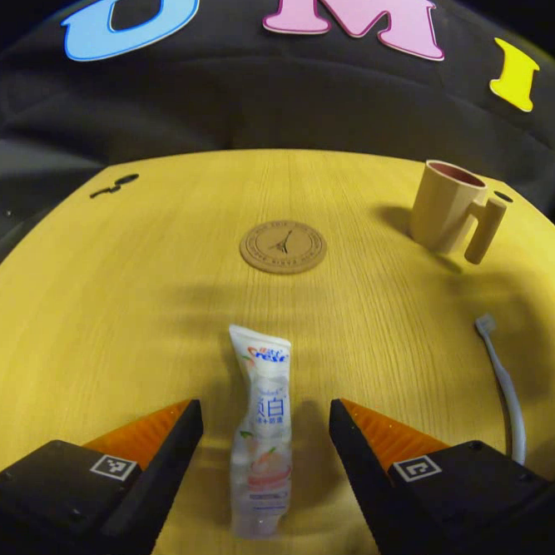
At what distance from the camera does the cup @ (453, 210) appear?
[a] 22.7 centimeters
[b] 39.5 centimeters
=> a
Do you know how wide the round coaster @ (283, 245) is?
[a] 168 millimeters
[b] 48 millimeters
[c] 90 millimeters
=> c
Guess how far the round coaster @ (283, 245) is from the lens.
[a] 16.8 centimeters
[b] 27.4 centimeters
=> b
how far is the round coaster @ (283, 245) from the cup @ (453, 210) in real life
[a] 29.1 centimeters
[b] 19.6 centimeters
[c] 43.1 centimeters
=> b
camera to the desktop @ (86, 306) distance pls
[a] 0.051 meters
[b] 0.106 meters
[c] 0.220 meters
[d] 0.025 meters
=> c
